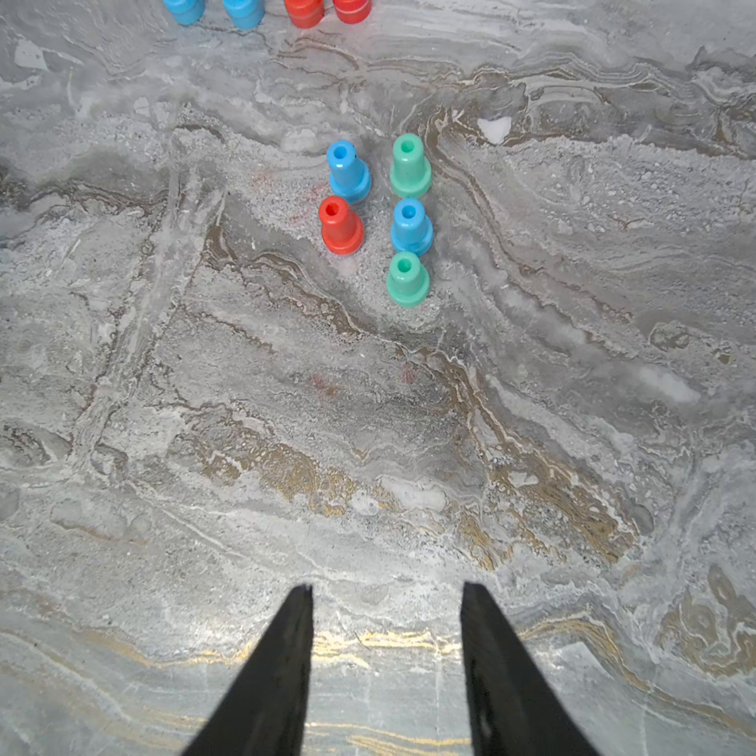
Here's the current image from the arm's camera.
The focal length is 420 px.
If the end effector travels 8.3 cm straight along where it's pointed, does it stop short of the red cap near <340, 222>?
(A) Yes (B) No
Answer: A
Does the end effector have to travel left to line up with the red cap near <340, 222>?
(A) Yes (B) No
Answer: A
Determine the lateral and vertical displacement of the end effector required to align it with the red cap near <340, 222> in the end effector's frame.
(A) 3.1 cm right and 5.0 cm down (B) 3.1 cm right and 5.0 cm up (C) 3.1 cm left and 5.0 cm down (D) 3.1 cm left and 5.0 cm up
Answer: D
